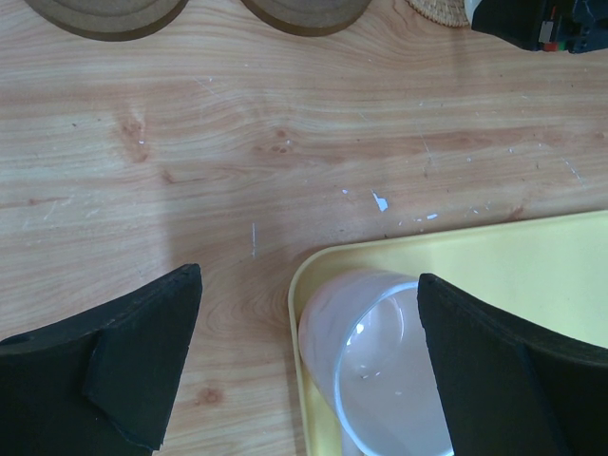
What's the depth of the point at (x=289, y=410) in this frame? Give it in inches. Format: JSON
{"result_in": 9.8}
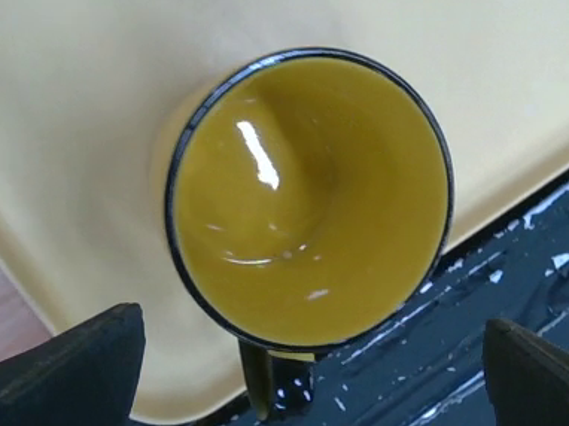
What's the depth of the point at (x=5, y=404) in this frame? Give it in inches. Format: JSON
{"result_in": 3.3}
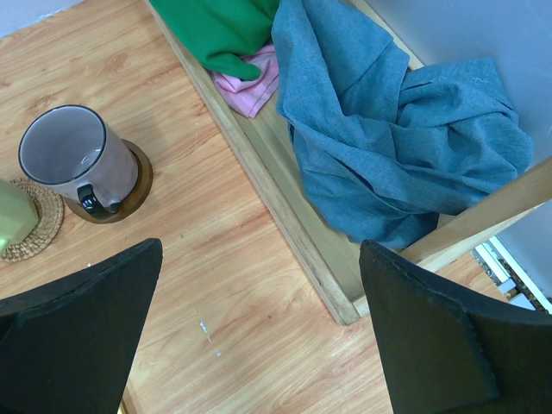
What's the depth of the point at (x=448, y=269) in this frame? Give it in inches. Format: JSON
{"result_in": 14.3}
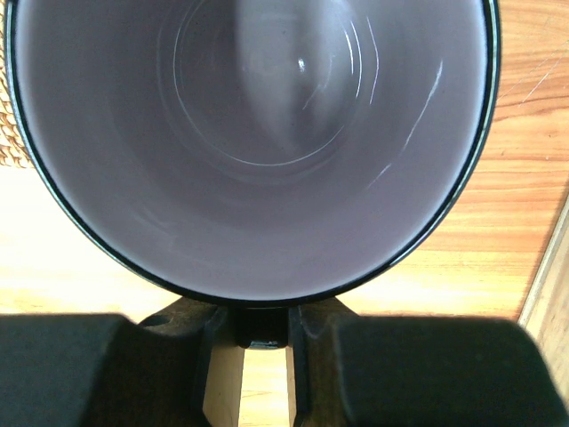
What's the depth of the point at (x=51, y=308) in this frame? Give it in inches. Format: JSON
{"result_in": 8.0}
